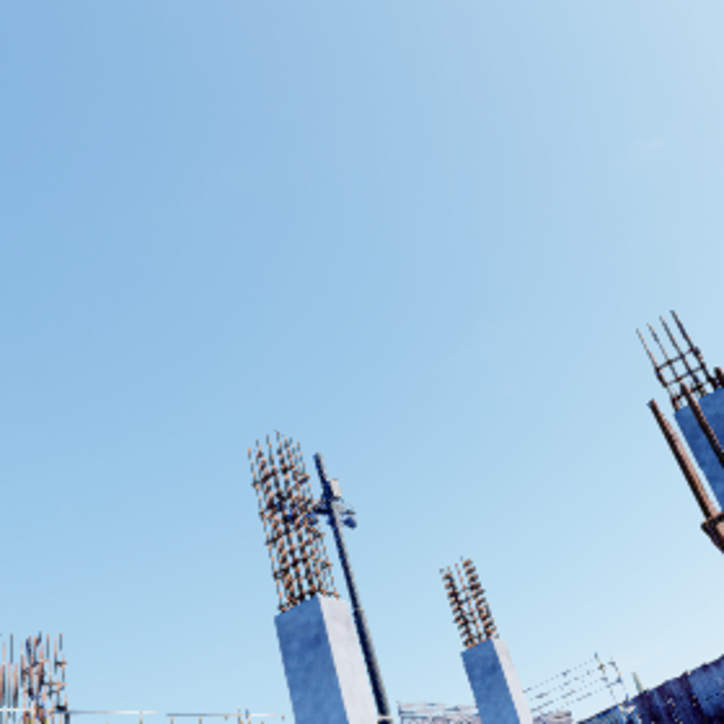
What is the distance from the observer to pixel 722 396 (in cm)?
784

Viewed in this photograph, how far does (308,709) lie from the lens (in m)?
9.01

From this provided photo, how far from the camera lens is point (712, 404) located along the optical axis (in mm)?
7878

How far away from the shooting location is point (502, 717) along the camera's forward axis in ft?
41.8
